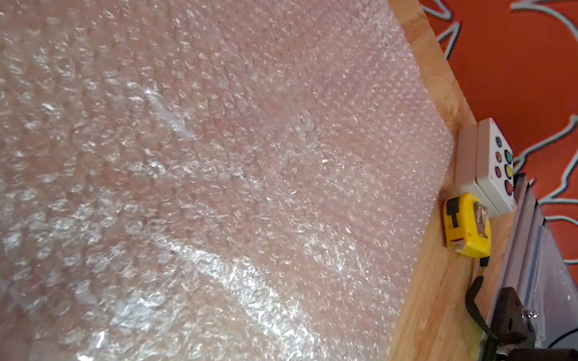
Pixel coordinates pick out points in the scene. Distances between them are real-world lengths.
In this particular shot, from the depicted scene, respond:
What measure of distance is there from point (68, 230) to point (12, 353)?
0.149 ft

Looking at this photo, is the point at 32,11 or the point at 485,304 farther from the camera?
the point at 485,304

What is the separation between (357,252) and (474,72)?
40.6 centimetres

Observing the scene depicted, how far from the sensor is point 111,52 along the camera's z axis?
0.634 ft

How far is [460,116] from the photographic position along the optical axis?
47.4cm

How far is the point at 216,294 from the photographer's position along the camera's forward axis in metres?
0.193

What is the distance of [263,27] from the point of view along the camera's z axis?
0.277m

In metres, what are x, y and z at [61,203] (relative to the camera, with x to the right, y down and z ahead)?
(-0.092, 0.009, 0.159)

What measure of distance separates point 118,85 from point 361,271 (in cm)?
18.6

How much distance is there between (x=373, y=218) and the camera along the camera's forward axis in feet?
0.981

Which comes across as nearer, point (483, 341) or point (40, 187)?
point (40, 187)

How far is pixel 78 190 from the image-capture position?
164mm

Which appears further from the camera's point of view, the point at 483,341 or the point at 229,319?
the point at 483,341

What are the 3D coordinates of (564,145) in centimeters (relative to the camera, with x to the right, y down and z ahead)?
(37.1, -4.2, 54.6)

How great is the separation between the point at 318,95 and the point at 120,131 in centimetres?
15.2

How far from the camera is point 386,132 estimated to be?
34.6 centimetres

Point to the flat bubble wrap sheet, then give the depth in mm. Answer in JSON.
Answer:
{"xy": [82, 115], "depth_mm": 175}

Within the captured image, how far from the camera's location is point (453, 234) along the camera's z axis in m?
0.361
